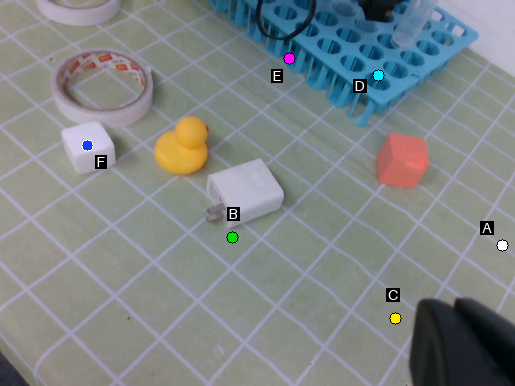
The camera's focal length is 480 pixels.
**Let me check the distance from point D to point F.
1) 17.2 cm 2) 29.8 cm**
2) 29.8 cm

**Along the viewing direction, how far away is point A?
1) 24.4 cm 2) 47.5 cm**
2) 47.5 cm

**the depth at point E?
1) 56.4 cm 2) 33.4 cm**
1) 56.4 cm

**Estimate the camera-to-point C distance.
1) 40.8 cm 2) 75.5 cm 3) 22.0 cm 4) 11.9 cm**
1) 40.8 cm

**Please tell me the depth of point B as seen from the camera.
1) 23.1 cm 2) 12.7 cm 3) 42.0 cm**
3) 42.0 cm

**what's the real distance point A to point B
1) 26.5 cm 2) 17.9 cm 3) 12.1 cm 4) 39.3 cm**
1) 26.5 cm

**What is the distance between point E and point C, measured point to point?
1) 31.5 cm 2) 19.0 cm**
1) 31.5 cm

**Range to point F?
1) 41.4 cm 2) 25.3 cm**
1) 41.4 cm

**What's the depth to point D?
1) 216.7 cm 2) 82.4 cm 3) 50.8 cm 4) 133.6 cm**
3) 50.8 cm

